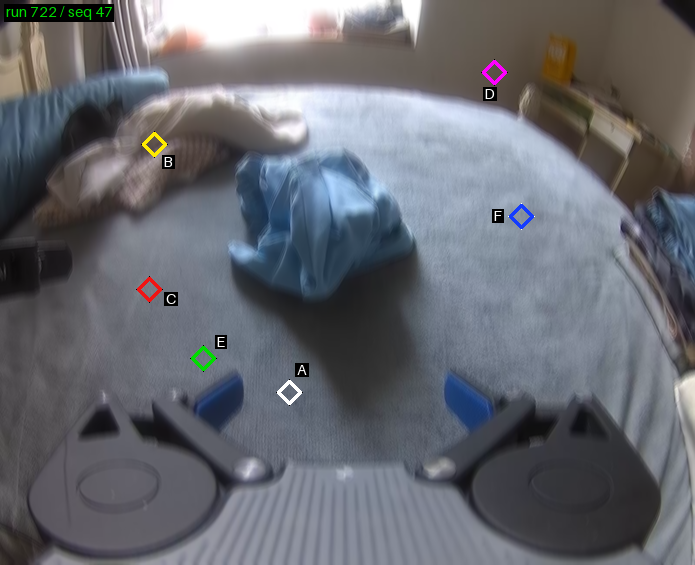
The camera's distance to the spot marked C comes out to 32 centimeters.
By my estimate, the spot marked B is 49 centimeters from the camera.
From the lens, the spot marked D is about 130 centimeters away.
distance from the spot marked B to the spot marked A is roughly 53 centimeters
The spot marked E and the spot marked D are 188 centimeters apart.
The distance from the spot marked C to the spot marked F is 54 centimeters.
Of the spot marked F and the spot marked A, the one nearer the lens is the spot marked A.
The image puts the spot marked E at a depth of 27 centimeters.
